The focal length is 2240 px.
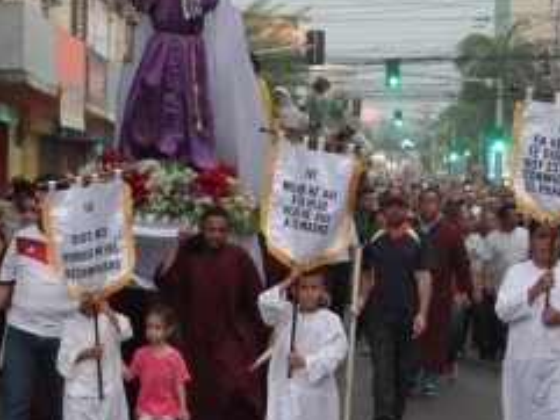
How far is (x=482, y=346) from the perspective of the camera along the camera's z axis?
24862mm

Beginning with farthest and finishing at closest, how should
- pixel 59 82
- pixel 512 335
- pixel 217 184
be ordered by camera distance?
pixel 59 82 → pixel 217 184 → pixel 512 335

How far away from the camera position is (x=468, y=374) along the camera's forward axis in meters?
23.4

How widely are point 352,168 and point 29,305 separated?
221cm

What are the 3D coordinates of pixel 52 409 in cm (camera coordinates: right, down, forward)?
(-144, 127, 1421)

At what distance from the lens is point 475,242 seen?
85.0 feet

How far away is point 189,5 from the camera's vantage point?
55.5ft

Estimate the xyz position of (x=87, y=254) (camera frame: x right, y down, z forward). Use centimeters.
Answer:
(-116, 27, 1352)

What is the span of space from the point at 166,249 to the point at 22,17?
18770 millimetres

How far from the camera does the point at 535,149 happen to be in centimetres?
1327

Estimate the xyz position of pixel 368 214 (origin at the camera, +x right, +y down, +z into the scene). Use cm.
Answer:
(96, 5, 2452)

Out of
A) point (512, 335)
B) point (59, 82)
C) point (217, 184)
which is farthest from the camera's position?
point (59, 82)

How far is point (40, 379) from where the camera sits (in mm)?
14334

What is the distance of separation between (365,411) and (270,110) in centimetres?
283

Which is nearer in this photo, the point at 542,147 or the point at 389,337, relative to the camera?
the point at 542,147

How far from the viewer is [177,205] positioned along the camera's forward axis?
51.7 feet

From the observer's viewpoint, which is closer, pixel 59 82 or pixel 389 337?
pixel 389 337

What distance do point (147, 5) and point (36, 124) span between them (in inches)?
1119

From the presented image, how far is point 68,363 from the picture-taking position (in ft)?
43.6

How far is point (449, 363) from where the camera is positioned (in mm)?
21432

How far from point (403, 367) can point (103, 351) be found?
3774 millimetres

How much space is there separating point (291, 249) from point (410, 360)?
2.86 metres
